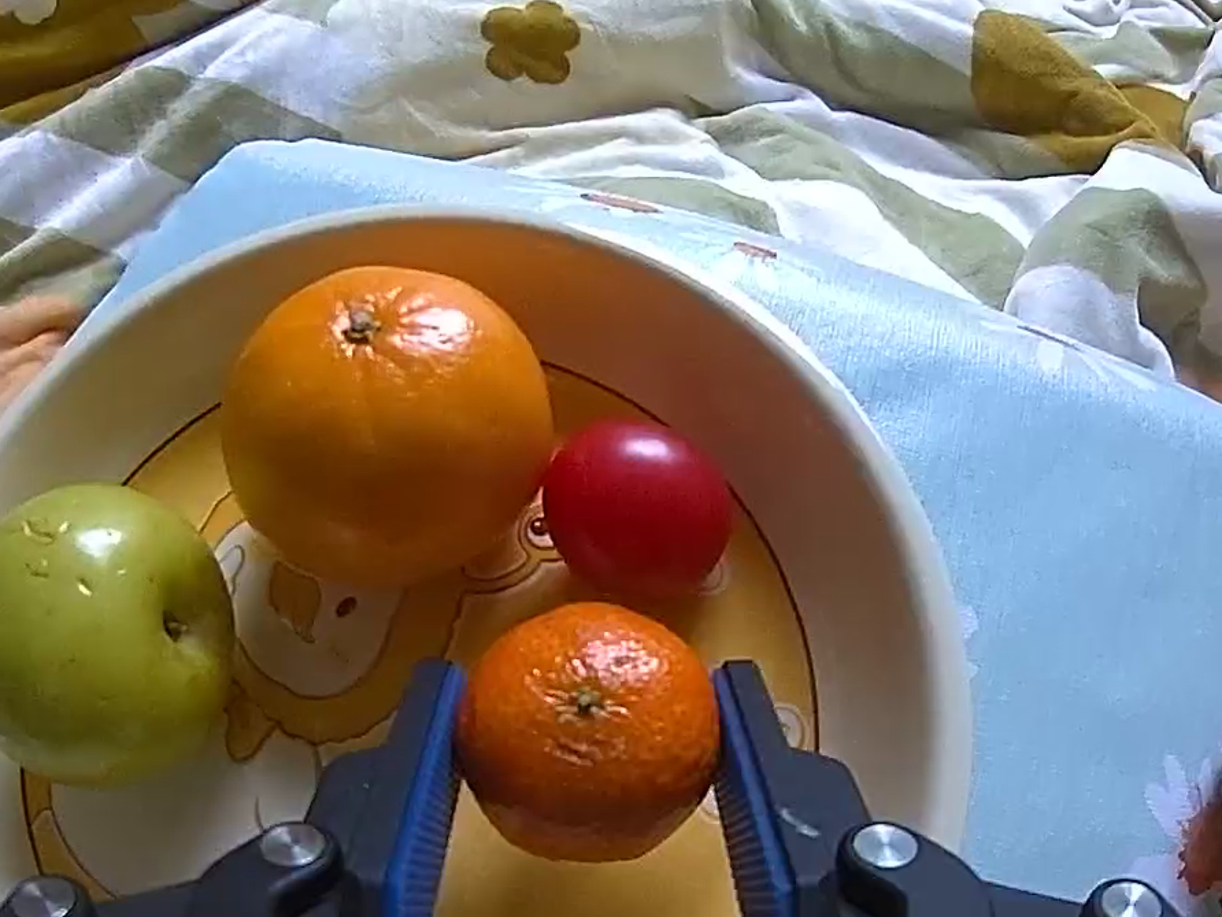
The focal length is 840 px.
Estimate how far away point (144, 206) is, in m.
0.49
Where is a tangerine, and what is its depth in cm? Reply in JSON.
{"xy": [582, 728], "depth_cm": 10.3}
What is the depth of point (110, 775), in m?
0.12
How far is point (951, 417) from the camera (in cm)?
17.9
